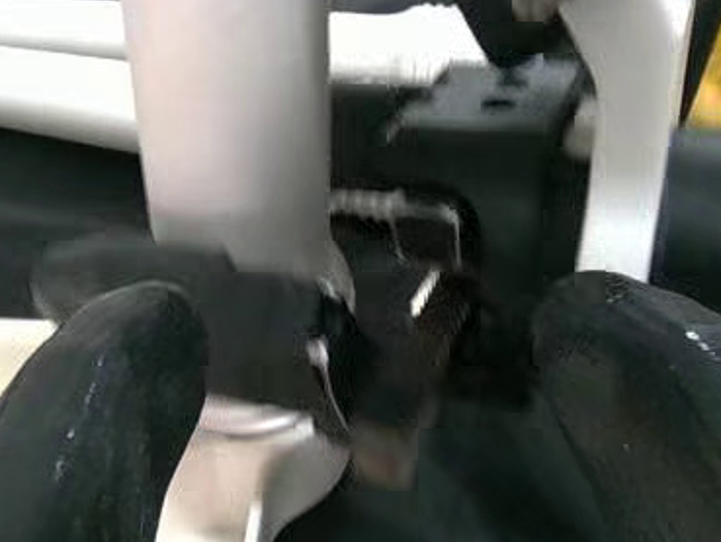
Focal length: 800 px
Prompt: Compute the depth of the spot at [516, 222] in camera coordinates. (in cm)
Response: Its depth is about 12.9 cm.

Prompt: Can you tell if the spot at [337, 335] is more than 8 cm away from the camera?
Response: yes

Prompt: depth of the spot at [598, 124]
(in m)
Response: 0.115 m from the camera.

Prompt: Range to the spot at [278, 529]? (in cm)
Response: Approximately 16.3 cm.

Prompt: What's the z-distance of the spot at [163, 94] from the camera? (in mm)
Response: Roughly 125 mm from the viewpoint.

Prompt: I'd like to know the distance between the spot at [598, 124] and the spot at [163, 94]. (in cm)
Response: About 6.7 cm.

